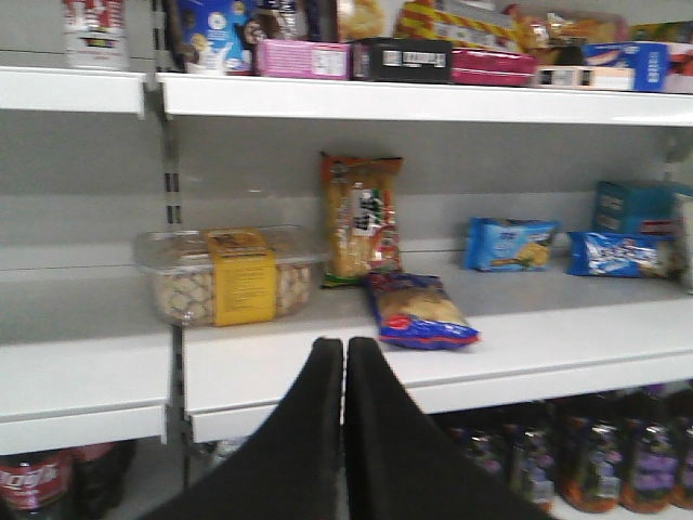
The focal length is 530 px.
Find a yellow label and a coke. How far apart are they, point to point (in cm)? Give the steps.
Yellow label: at (244, 262), depth ≈ 63.0 cm
Coke: at (35, 479), depth ≈ 57.4 cm
Difference across the image ≈ 31.5 cm
Depth difference = 63.0 - 57.4 = 5.6 cm
Distance = √(difference across the image² + depth difference²) = √(31.5² + 5.6²) = 32.0 cm
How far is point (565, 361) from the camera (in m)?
0.607
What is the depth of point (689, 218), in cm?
82.6
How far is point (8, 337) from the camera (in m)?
0.616
